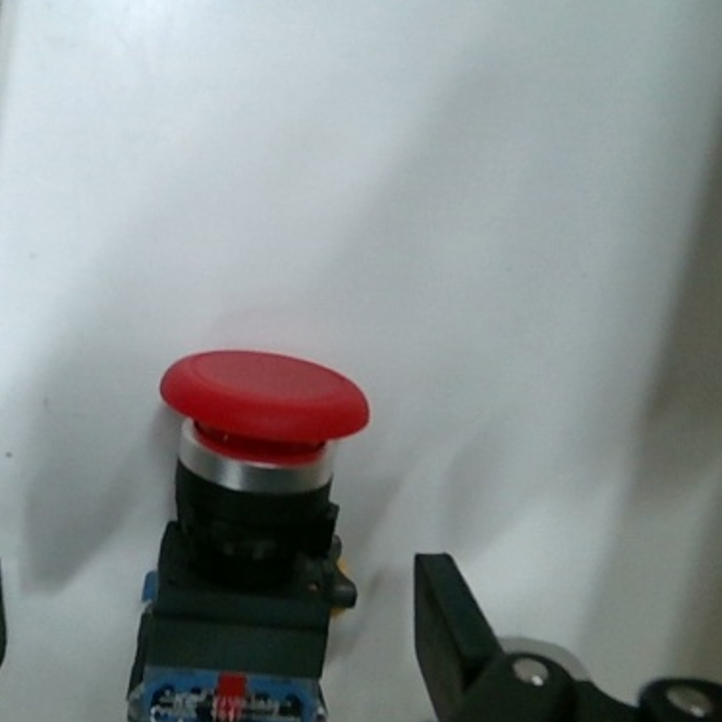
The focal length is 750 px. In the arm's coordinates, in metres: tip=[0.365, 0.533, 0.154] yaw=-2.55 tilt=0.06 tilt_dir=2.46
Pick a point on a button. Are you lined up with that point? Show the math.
Button: at (236, 582)
Going straight down, the gripper lands at: (208, 574)
Offset right in the picture ≈ 0.006 m
Offset up in the picture ≈ 0.015 m
Picture right, in the arm's axes = (cos(yaw), sin(yaw)) = (cos(-2.55), sin(-2.55)) = (-0.830, -0.558)
Picture up, in the arm's axes = (-sin(yaw), cos(yaw)) = (0.558, -0.830)
Move = offset right × picture right + offset up × picture up = 0.006 × (-0.830, -0.558) + 0.015 × (0.558, -0.830) = (0.003, -0.016) m
Goal = tip + move = (0.365, 0.533) + (0.003, -0.016) = (0.368, 0.517) m
Distance to move = √(0.003² + (-0.016)²) = 0.016 m
Lined up (within 0.02 m)? 0.016 < 0.02, so yes
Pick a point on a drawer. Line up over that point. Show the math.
Drawer: at (446, 128)
Going straight down, the gripper lands at: (208, 574)
Offset right in the picture ≈ 0.051 m
Offset up in the picture ≈ 0.096 m
Picture right, in the arm's axes = (cos(yaw), sin(yaw)) = (cos(-2.55), sin(-2.55)) = (-0.830, -0.558)
Picture up, in the arm's axes = (-sin(yaw), cos(yaw)) = (0.558, -0.830)
Move = offset right × picture right + offset up × picture up = 0.051 × (-0.830, -0.558) + 0.096 × (0.558, -0.830) = (0.011, -0.108) m
Goal = tip + move = (0.365, 0.533) + (0.011, -0.108) = (0.376, 0.425) m
Distance to move = √(0.011² + (-0.108)²) = 0.109 m
Lined up to begin with (within 0.02 m)? 0.109 ≥ 0.02, so no
